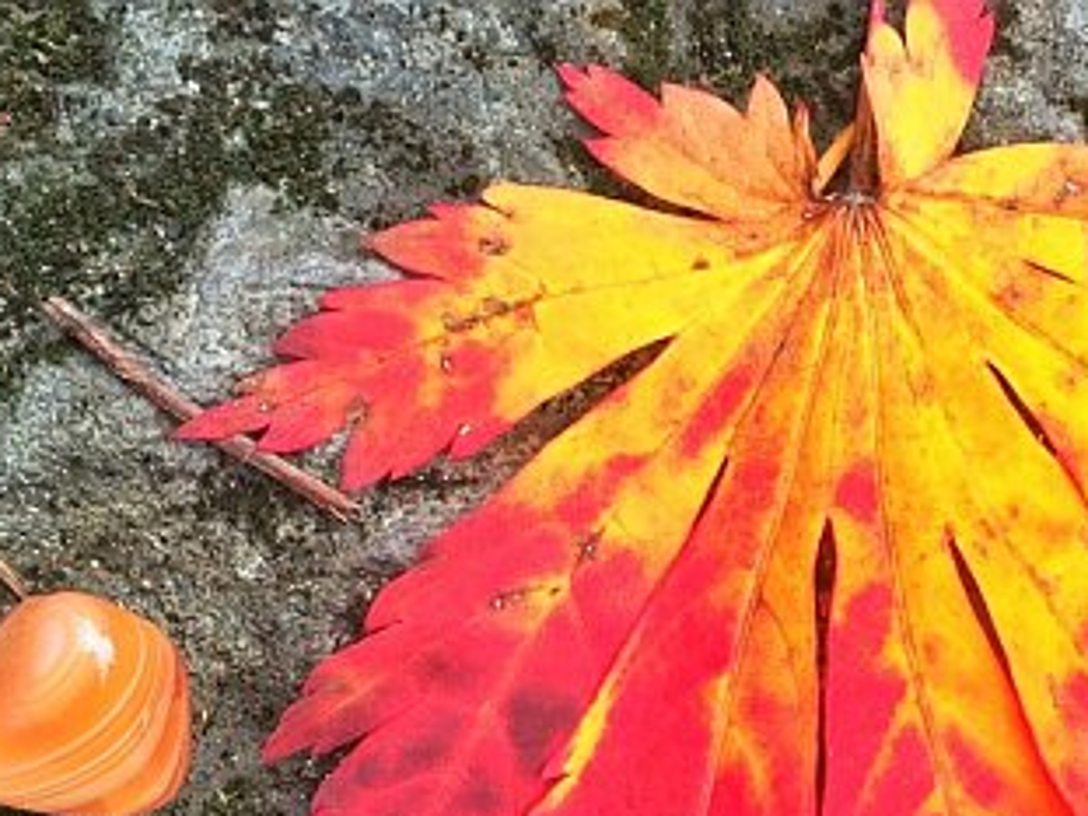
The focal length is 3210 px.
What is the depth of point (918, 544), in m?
0.250
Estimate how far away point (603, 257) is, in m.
0.249
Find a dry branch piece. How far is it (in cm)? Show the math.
Position in the image: (190, 408)
Endpoints: (40, 306), (355, 516)
Apparent span = √((355 - 40)² + (516 - 306)²) = 379 px
True span ≈ 3.1 cm
Distance = focal length × true span / apparent span = 3210 × 3.1 / 379 = 26.3 cm
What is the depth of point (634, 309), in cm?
24.9
